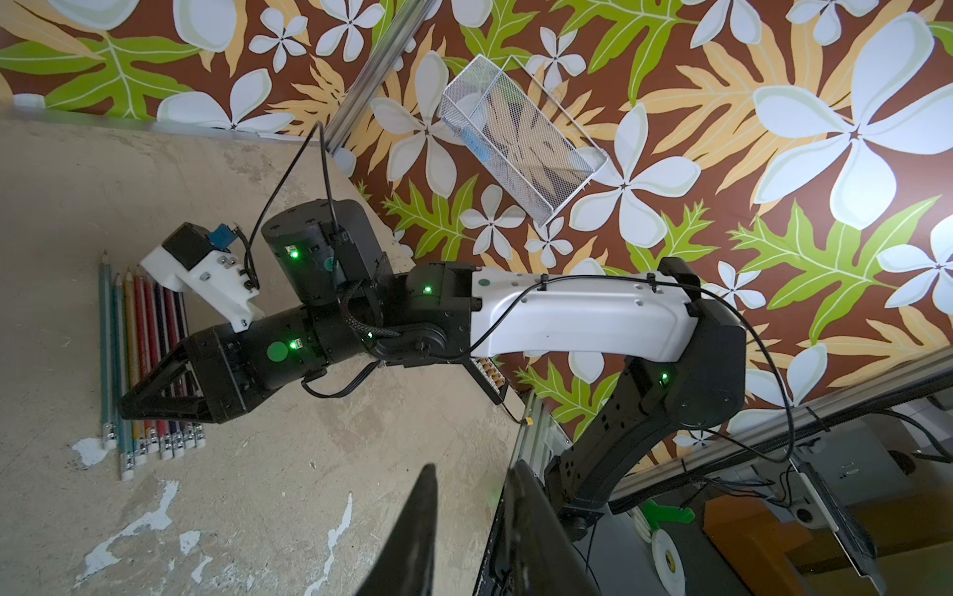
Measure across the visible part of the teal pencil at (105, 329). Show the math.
True size ≈ 18.3 cm
Edges: (103, 252), (109, 449)
Size in the image = √((109 − 103)² + (449 − 252)²) = 197 px
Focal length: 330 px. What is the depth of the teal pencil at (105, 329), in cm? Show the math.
Distance = focal length × true size / size in the image = 330 × 18.3 / 197 = 30.7 cm
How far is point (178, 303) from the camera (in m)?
0.355
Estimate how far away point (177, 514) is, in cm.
27.1
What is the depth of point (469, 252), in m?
0.771
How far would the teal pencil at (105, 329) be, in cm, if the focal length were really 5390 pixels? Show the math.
Distance = focal length × true size / size in the image = 5390 × 18.3 / 197 = 500.7 cm
